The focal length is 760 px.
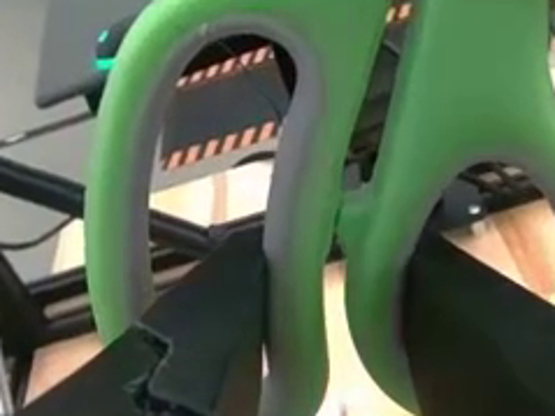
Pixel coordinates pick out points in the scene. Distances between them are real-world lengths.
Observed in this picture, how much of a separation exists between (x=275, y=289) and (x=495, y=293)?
2.8 cm

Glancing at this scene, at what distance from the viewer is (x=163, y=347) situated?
71 mm

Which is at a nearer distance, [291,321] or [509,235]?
[291,321]

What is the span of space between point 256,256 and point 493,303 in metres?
0.029

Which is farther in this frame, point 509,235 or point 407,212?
point 509,235

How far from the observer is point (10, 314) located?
0.677m

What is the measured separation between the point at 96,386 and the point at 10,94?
3.442m

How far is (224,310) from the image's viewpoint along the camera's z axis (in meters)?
0.079

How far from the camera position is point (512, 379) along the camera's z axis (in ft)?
0.231

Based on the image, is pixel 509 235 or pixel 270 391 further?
pixel 509 235

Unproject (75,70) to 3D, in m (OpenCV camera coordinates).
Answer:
(-0.273, -0.186, 1.003)

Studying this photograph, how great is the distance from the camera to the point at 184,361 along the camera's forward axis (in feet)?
0.224

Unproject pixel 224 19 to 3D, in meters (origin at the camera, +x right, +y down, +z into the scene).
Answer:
(-0.006, -0.022, 0.087)

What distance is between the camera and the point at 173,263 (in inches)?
28.61

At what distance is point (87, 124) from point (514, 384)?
2988mm

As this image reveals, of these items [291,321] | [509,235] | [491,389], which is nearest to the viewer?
[491,389]

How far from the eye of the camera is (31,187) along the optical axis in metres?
0.601

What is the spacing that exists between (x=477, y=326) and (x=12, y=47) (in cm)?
391.4

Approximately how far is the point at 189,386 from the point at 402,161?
41 mm

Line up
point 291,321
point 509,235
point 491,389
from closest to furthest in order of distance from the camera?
1. point 491,389
2. point 291,321
3. point 509,235

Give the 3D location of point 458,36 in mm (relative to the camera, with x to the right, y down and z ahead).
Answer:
(21, -20, 87)

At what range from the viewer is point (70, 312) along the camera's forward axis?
2.329ft

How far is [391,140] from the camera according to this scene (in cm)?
9.2
